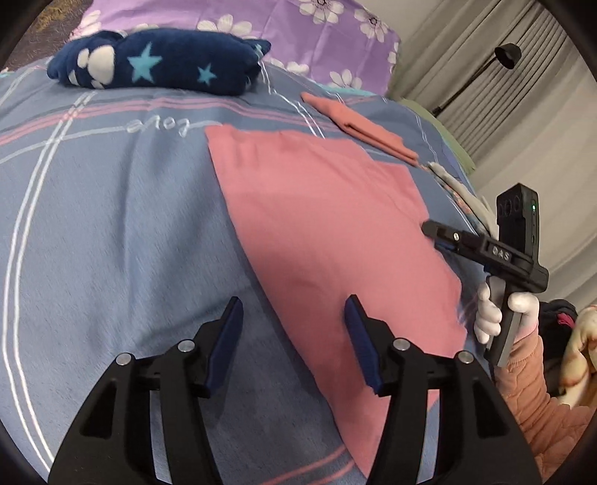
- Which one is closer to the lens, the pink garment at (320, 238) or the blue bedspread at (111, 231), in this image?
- The blue bedspread is the nearer one.
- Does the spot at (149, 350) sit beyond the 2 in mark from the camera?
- yep
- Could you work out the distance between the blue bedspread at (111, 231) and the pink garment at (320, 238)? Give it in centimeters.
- roughly 14 cm
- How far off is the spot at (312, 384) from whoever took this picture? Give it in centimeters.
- The spot at (312, 384) sits about 11 cm away.
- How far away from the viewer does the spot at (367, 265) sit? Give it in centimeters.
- Somewhere near 16 cm.
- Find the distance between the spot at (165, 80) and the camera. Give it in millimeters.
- The camera is 195 mm from the spot at (165, 80).
